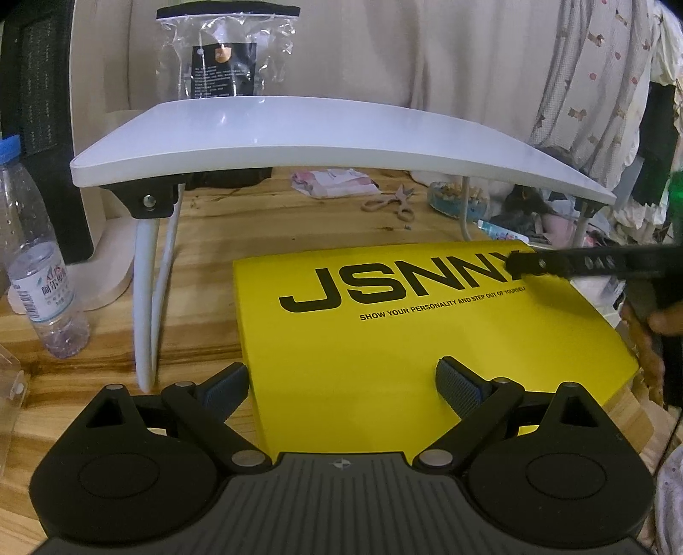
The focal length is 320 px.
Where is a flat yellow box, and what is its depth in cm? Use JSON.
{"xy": [405, 337], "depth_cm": 16.8}
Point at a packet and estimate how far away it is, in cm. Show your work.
Location: (337, 181)
Edges: (291, 186), (373, 181)
Size in pixels = √((373 − 291)² + (186 − 181)²) = 82 px
True size ≈ 17.4 cm
Distance from the camera = focal length × true size ÷ size in pixels = 320 × 17.4 ÷ 82 = 67.9 cm
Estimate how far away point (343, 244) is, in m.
0.473
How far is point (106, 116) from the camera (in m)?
0.344
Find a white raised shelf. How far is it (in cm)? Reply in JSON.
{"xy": [324, 141], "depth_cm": 14.0}
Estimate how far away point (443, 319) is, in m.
0.183
